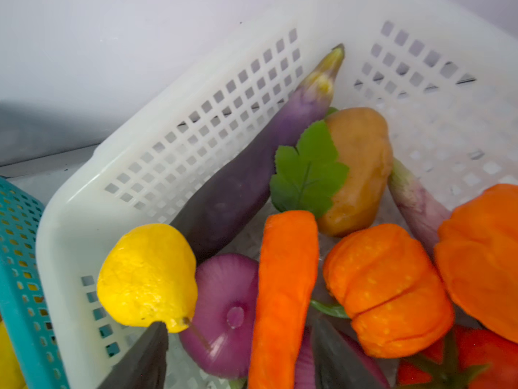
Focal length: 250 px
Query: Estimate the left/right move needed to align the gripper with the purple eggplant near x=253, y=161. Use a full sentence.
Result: I need to move sideways to line up with the purple eggplant near x=253, y=161, and the move is 1.6 centimetres to the right.
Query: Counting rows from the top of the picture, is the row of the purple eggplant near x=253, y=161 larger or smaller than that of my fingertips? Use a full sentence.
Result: The row number is smaller for the purple eggplant near x=253, y=161.
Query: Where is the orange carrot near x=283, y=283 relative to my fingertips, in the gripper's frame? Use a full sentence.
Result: Using the gripper's own axes, the move from the fingertips to the orange carrot near x=283, y=283 is 3.0 centimetres to the right, 2.2 centimetres down and 4.4 centimetres forward.
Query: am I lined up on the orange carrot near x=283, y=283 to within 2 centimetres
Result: no
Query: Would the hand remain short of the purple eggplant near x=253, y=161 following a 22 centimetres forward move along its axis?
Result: no
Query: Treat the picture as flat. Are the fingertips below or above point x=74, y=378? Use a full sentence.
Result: In the picture, the fingertips are above point x=74, y=378.
